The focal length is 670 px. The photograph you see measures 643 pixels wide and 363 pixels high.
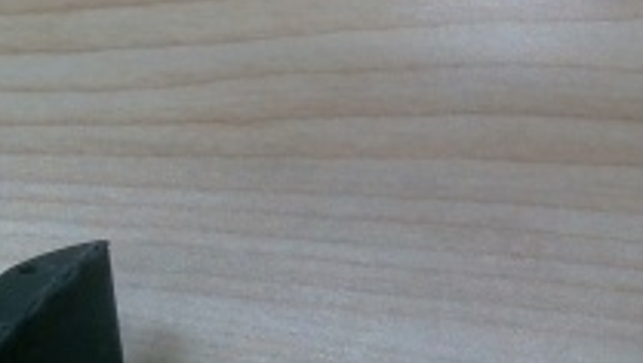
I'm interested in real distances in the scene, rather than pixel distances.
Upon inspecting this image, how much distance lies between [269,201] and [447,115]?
3.6 cm

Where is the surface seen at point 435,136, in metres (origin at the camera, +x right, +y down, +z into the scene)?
(0.020, -0.008, 0.118)

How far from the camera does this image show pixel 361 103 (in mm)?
123

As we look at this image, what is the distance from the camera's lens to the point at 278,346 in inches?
3.97

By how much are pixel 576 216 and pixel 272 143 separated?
0.054 m

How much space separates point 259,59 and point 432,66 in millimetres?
33

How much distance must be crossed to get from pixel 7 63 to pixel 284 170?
6.0 centimetres

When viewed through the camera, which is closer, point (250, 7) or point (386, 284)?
point (386, 284)

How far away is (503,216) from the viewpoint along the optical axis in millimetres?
109

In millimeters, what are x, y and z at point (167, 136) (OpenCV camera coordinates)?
(-27, -8, 122)

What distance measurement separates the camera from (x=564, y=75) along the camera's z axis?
4.83 inches

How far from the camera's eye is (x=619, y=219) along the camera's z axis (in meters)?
0.107

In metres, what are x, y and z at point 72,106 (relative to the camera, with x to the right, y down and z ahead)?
(-0.045, -0.014, 0.127)

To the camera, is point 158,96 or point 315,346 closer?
point 315,346

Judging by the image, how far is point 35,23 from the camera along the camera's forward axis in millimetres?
139

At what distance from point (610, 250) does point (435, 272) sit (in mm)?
29

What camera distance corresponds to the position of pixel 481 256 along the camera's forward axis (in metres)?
0.105

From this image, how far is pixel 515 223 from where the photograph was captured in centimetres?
10.8

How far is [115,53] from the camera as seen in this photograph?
0.437 feet

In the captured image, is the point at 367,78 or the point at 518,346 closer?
the point at 518,346

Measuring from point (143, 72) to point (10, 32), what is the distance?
3.0 centimetres
